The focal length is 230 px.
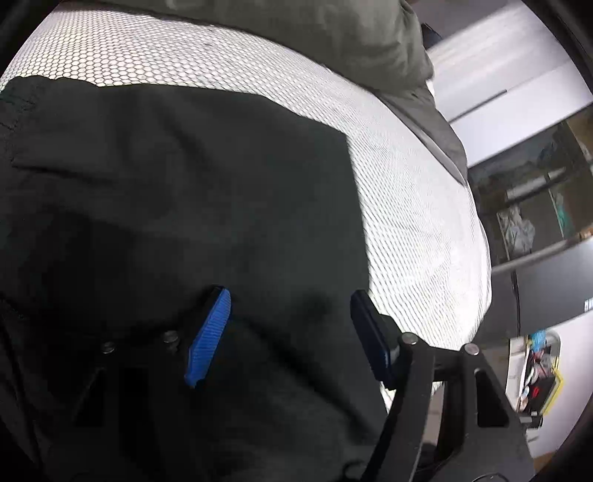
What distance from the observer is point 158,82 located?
0.504 ft

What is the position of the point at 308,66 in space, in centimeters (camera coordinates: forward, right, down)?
(31.1, 3.0, -29.2)

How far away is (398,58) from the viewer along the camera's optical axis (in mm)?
337

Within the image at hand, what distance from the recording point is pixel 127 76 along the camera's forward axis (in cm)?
13.8

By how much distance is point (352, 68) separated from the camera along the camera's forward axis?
0.34m

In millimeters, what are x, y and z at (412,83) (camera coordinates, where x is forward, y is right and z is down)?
(399, 290, -367)

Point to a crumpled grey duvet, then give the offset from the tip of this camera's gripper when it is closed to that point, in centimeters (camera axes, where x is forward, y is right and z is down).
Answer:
[297, 41], offset (13.5, 0.9, -34.8)

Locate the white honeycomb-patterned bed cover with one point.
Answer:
(408, 193)

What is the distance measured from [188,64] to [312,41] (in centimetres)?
21.1

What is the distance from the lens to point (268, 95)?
234 millimetres

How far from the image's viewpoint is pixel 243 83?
0.711ft

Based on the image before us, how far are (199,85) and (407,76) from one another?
0.47m

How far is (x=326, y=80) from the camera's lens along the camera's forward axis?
32.5 cm

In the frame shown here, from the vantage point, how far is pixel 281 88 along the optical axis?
0.825 feet

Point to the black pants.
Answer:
[185,193]
